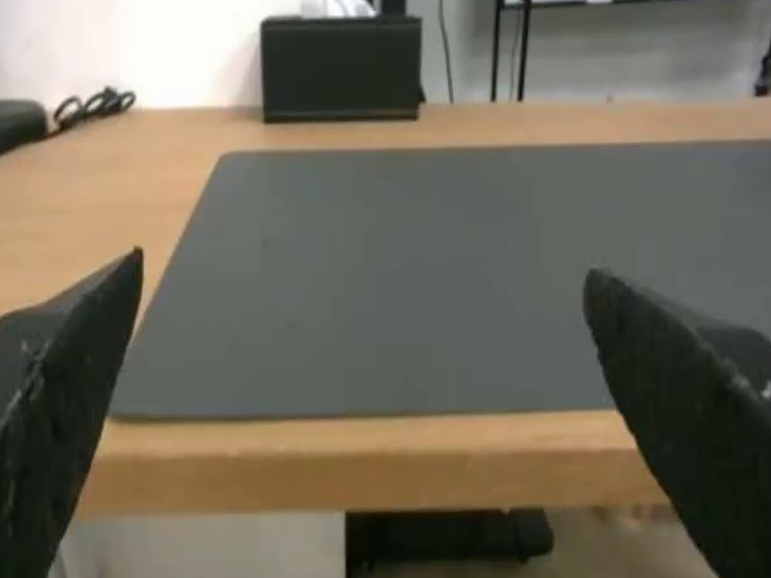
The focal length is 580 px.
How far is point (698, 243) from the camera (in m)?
0.399
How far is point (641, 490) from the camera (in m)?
0.255
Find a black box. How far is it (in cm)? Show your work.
Location: (330, 70)
Endpoints: (262, 69), (419, 67)
Size in pixels = √((419 - 262)² + (69 - 67)²) = 157 px
Real size ≈ 19.9 cm
Depth = focal length × real size / size in pixels = 580 × 19.9 / 157 = 73.5 cm
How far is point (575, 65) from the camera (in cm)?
299.7
